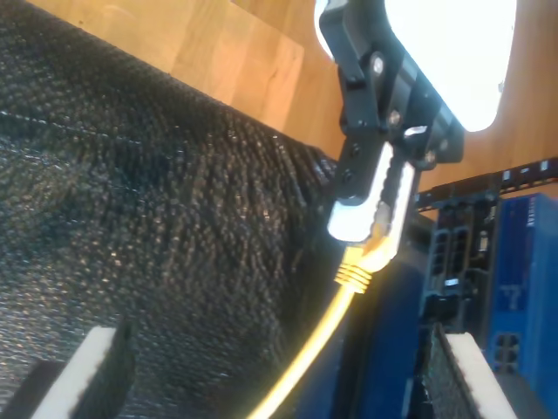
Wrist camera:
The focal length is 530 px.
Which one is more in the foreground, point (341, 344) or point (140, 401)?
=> Point (140, 401) is nearer.
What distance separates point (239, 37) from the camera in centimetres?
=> Looks like 73.8 cm.
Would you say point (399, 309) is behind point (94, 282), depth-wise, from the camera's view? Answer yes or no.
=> Yes
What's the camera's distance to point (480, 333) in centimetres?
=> 53.3 cm, roughly.
